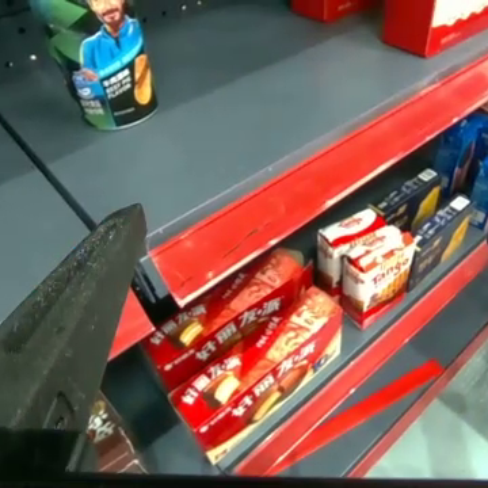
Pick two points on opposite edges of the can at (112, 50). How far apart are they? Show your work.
True size ≈ 6.0 cm
Edges: (62, 70), (143, 38)
Apparent size = sqrt((143 - 62)^2 + (70 - 38)^2) = 87 px
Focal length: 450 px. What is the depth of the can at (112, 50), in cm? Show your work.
Distance = focal length * true size / apparent size = 450 * 6.0 / 87 = 31.0 cm
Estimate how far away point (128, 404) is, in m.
0.606
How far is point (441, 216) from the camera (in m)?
0.695
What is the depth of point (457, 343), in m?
1.090
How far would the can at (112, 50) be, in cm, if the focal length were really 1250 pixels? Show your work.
Distance = focal length * true size / apparent size = 1250 * 6.0 / 87 = 86.2 cm
